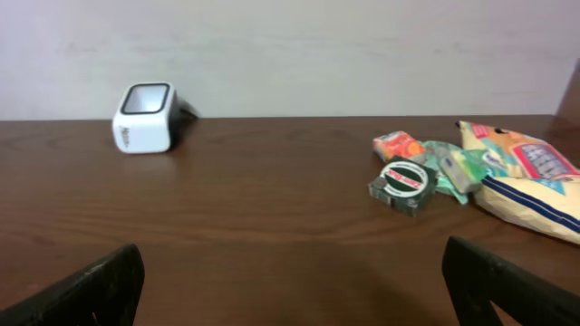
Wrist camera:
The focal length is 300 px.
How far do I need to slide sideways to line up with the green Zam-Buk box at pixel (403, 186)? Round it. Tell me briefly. 14 cm to the right, approximately.
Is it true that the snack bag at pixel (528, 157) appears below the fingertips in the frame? No.
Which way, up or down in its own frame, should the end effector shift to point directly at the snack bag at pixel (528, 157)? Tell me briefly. Move the gripper down.
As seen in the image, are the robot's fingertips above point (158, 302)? Yes.
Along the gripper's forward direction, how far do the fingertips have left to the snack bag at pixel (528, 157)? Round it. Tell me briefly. Roughly 28 cm ahead of the tips.
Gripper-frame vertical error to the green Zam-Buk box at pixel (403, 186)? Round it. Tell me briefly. Move 11 cm down.
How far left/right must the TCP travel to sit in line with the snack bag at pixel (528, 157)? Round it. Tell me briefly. About 32 cm to the right, I think.
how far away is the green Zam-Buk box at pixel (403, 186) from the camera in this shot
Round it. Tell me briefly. That's 36 cm.
